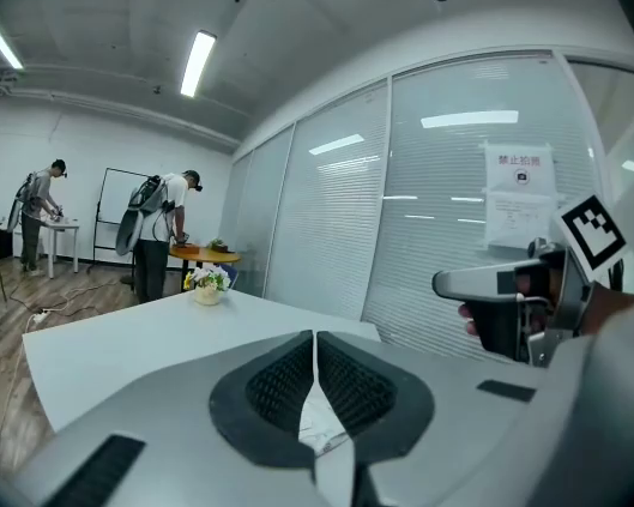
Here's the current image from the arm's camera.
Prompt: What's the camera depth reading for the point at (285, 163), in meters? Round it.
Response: 2.1m

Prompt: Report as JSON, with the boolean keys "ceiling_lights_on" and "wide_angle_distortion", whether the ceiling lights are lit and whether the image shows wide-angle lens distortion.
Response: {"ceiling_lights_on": true, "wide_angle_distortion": true}

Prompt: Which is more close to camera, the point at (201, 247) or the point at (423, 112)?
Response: the point at (423, 112)

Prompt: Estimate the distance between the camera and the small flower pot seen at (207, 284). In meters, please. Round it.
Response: 0.8m

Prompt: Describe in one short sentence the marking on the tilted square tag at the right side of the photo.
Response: It has a blocky black-and-white pattern with a white border, like a fiducial marker.

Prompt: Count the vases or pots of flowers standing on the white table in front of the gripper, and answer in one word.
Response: One

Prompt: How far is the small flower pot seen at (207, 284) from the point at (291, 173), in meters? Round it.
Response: 1.6m

